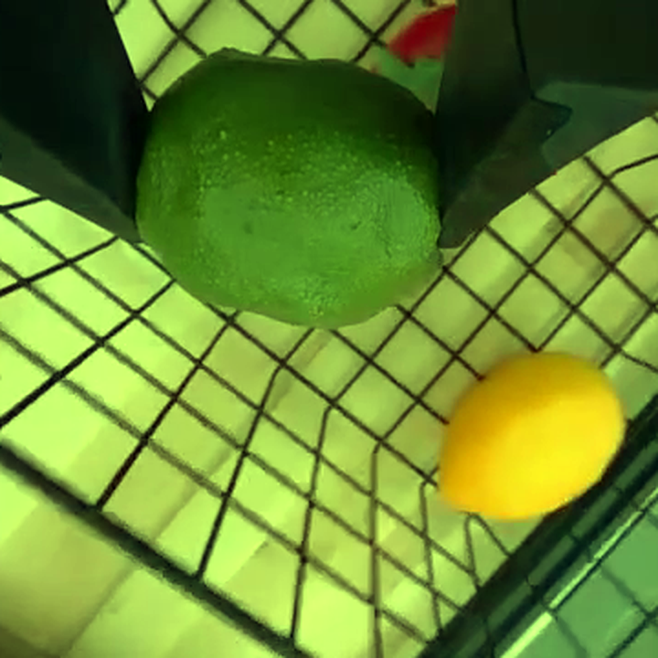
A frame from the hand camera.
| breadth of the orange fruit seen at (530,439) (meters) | 0.06 |
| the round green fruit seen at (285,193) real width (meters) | 0.05 |
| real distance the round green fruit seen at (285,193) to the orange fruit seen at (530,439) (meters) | 0.16 |
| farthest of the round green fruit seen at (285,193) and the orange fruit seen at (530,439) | orange fruit |
